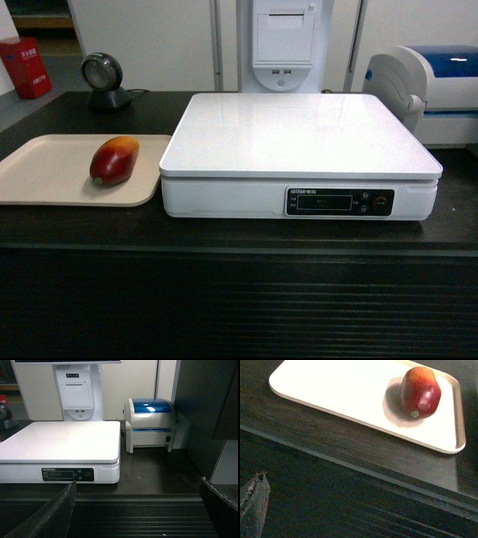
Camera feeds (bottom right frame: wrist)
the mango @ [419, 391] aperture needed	5.9cm
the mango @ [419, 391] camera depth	40.5cm
